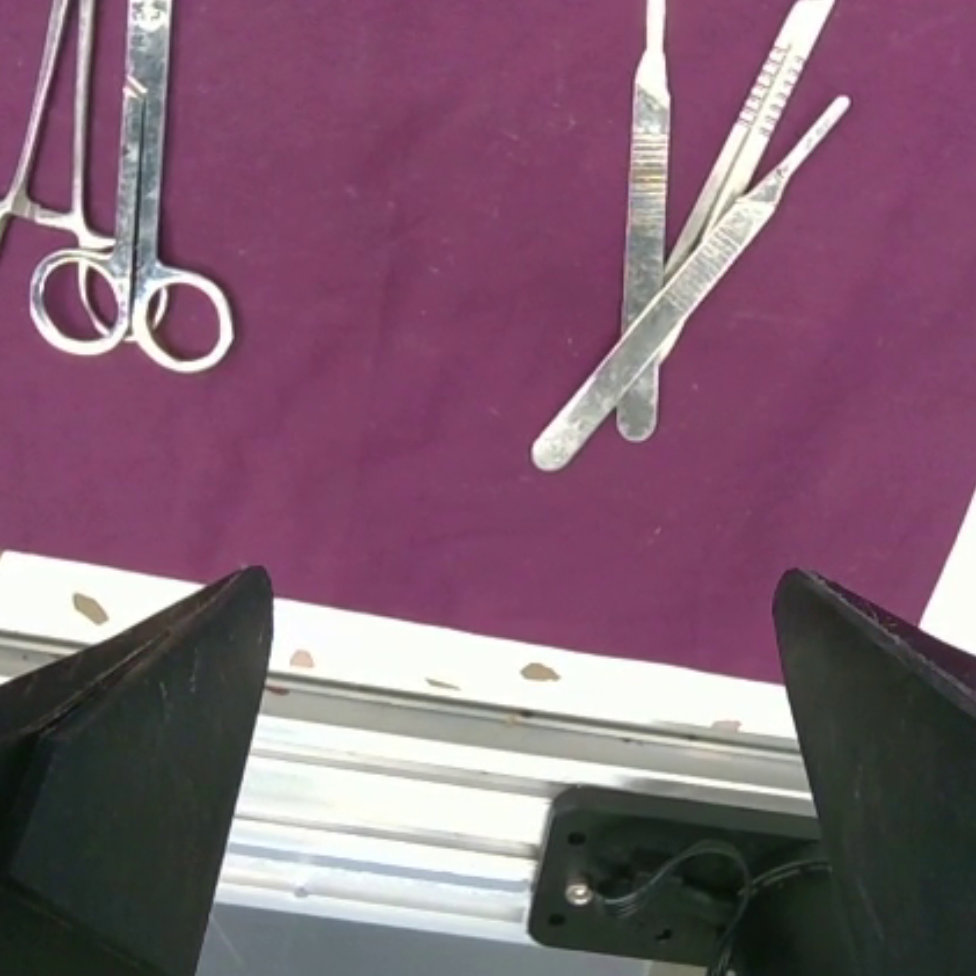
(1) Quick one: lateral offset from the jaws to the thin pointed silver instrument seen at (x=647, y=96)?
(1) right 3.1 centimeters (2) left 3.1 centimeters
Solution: (1)
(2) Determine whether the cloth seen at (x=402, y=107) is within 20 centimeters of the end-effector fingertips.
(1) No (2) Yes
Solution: (2)
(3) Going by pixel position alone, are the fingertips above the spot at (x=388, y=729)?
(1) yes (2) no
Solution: (1)
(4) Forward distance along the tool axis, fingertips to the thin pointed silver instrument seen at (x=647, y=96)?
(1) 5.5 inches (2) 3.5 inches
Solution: (1)
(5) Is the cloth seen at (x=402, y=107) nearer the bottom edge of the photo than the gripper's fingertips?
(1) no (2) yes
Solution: (1)
